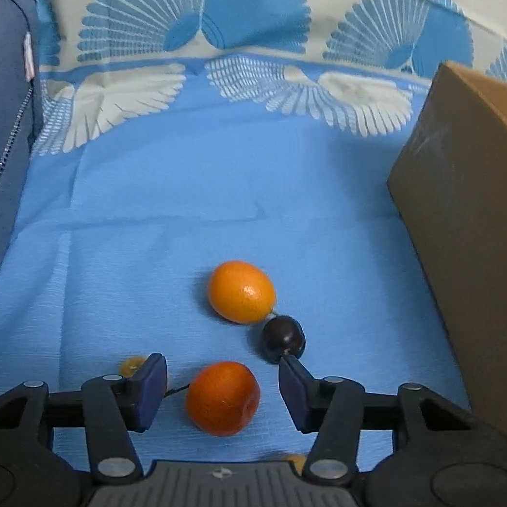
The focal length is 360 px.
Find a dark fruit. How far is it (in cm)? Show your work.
Pixel: (282, 335)
Edge pixels: (260, 343), (303, 333)
Apparent size = √((303 - 260)² + (343 - 333)²) = 44 px
Real size ≈ 2.5 cm
Depth = focal length × real size / apparent size = 360 × 2.5 / 44 = 20.5 cm
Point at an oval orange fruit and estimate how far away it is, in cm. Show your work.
Pixel: (222, 399)
Edge pixels: (199, 373), (248, 423)
Apparent size = √((248 - 199)² + (423 - 373)²) = 70 px
Real size ≈ 3.3 cm
Depth = focal length × real size / apparent size = 360 × 3.3 / 70 = 17.0 cm
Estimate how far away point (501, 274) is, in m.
0.174
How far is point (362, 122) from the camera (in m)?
0.344
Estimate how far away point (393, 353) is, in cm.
21.8
